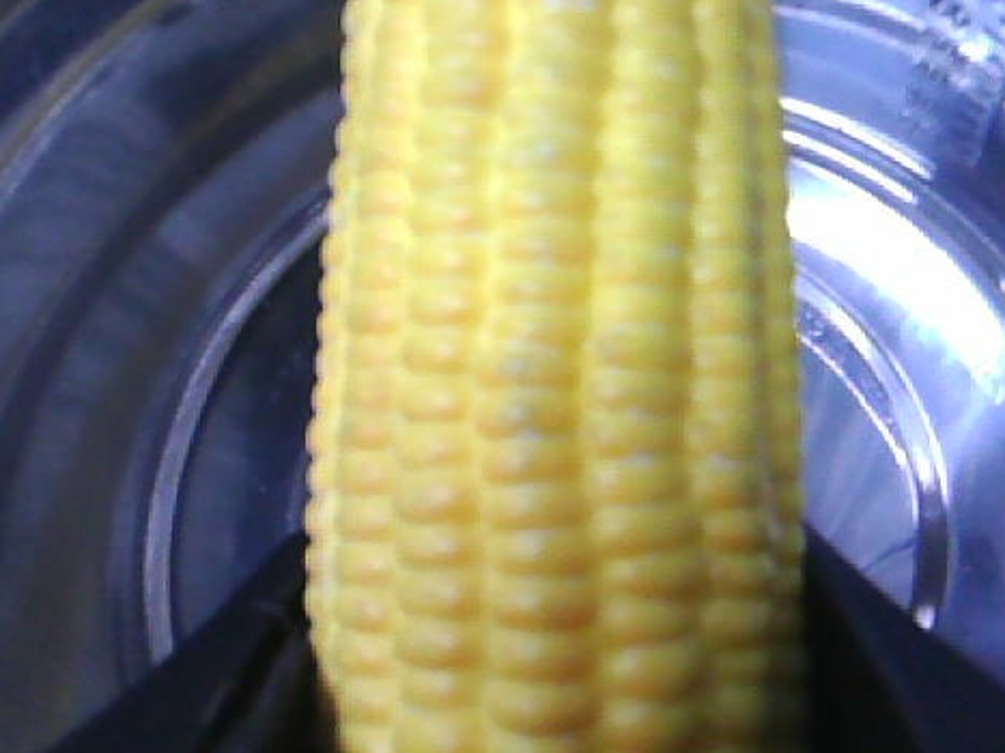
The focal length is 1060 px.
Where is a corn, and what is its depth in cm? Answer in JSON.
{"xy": [554, 360], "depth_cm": 8.6}
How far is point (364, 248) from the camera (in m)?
0.09
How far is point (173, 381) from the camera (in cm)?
21.7
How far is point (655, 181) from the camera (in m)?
0.09
